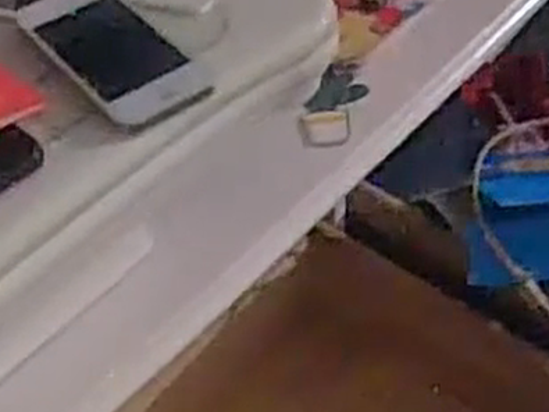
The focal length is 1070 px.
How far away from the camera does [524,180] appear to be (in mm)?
698

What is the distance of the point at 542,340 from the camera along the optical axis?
26.70 inches

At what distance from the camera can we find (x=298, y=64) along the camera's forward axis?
23.02 inches

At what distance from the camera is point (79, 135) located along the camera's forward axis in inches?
20.72

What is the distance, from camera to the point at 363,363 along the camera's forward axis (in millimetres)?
735

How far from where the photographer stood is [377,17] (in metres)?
0.794

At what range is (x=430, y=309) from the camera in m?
0.737

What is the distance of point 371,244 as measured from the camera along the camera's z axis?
753 millimetres

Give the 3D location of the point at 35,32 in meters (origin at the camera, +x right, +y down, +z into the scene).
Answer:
(-0.124, -0.090, 0.556)

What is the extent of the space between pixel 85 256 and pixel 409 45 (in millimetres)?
333

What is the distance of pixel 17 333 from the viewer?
1.735ft

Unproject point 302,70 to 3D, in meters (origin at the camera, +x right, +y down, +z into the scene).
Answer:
(0.016, -0.076, 0.592)

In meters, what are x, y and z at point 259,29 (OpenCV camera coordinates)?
(-0.008, -0.097, 0.586)
